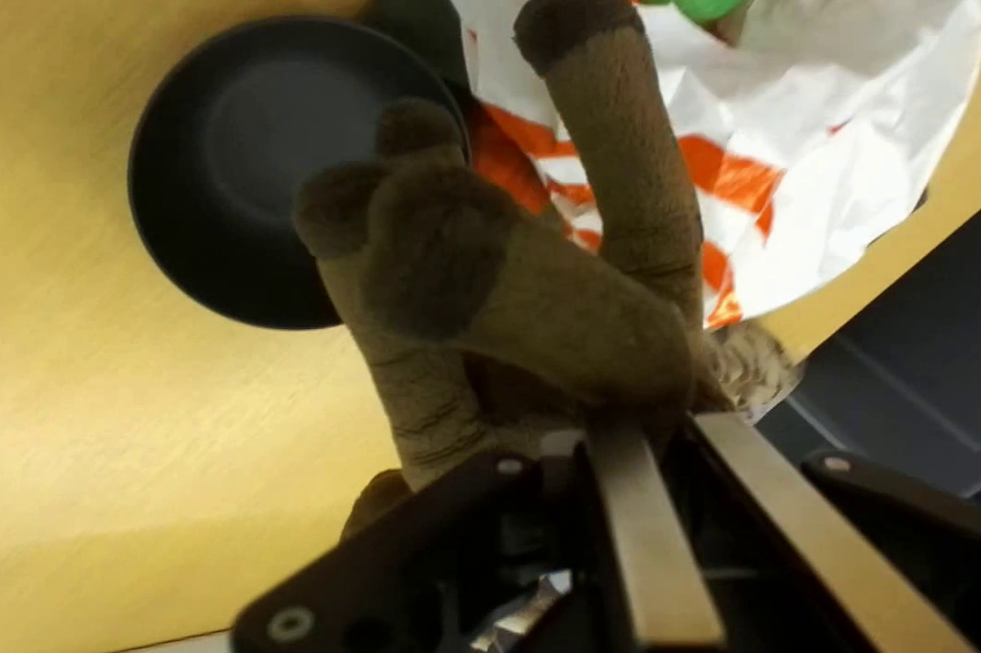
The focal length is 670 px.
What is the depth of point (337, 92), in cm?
38.0
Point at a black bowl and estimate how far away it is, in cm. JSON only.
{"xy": [266, 105], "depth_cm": 37.0}
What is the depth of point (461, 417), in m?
0.156
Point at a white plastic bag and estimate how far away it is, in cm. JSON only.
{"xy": [895, 52], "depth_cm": 33.8}
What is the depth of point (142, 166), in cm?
32.1
